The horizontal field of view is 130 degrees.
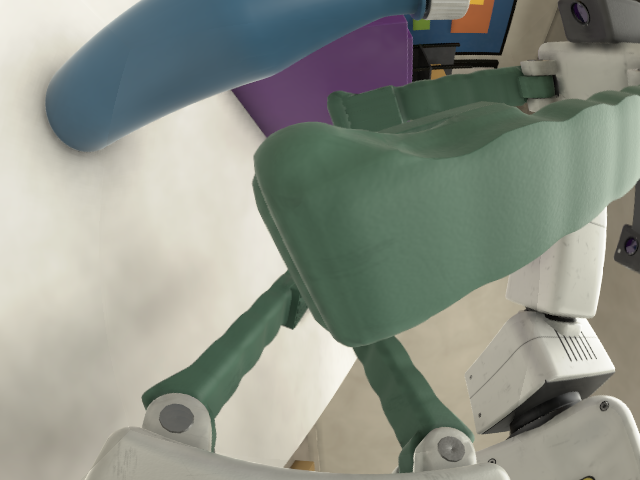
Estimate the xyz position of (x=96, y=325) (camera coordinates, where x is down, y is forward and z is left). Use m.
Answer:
(0.047, 0.115, 0.123)

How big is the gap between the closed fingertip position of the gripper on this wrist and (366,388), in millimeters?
2786

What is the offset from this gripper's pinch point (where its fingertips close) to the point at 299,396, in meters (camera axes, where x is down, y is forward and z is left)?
(0.231, 0.233, 0.034)

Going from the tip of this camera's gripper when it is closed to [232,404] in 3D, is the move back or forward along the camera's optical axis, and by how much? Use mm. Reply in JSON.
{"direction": "forward", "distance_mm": 54}

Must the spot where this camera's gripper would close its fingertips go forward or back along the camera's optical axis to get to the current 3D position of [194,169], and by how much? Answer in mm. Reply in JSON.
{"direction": "forward", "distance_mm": 55}

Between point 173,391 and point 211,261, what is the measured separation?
0.188 metres

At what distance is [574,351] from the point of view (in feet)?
0.763

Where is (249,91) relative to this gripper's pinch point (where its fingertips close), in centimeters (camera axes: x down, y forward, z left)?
(-21.1, 13.8, 8.9)

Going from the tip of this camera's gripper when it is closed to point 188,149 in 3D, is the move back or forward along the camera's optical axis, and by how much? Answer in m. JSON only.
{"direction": "forward", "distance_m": 0.047}

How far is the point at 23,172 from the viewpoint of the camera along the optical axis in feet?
0.253

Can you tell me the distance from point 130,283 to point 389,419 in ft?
0.530

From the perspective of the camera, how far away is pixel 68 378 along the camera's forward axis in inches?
3.47

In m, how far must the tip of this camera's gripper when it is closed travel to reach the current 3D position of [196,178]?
0.148

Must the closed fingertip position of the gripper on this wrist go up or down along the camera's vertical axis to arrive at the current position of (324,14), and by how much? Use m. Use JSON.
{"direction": "up", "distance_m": 0.100}

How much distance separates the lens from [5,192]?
0.222ft

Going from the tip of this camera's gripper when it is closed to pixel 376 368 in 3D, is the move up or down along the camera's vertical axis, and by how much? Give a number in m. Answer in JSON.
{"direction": "down", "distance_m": 0.030}

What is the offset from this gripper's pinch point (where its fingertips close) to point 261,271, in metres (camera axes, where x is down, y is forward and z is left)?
(0.016, 0.173, 0.074)

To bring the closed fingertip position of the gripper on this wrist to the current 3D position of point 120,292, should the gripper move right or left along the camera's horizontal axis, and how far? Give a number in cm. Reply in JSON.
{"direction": "left", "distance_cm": 12.1}

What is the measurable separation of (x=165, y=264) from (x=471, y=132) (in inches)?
8.03

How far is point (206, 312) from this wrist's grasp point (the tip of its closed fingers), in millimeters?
116
